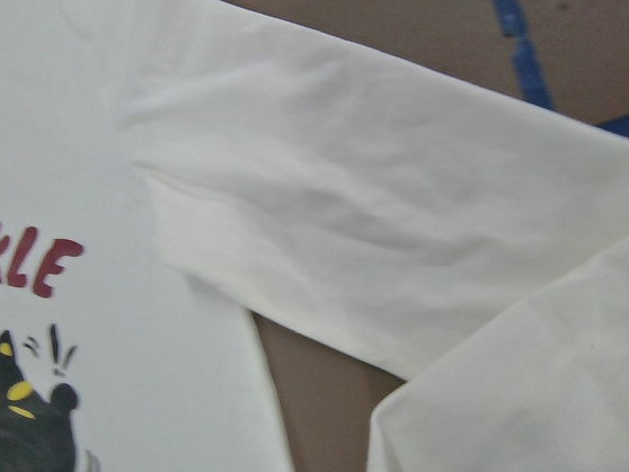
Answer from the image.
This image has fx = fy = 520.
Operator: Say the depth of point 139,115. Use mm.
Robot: around 305mm
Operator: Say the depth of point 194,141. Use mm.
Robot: around 288mm
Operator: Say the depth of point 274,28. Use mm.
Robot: around 269mm
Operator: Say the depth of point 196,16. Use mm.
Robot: around 289mm
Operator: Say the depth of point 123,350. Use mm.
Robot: around 312mm
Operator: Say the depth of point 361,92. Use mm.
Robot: around 245mm
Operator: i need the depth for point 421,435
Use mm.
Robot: around 205mm
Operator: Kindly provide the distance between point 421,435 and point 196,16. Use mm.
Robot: around 242mm
